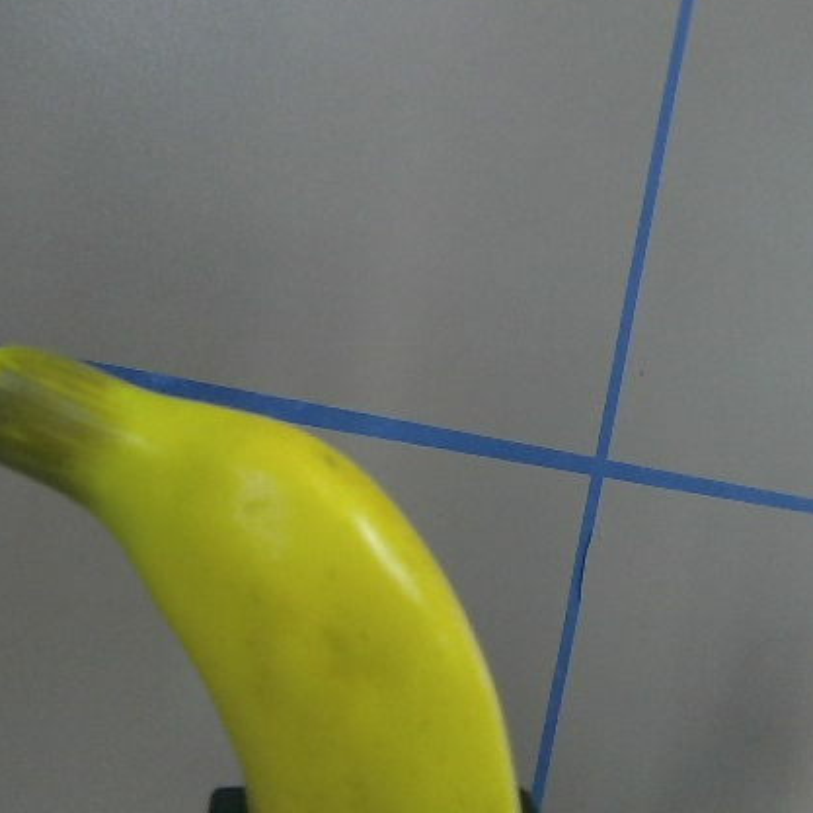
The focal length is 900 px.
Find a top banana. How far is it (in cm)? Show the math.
Pixel: (314, 613)
Edge pixels: (180, 634), (372, 481)
Size in pixels = √((372 - 180)² + (634 - 481)²) = 246 px
Actual size ≈ 3.8 cm
Depth = focal length × actual size / size in pixels = 900 × 3.8 / 246 = 13.9 cm
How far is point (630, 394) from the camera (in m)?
0.509
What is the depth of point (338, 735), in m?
0.127
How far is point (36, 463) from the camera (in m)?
0.155
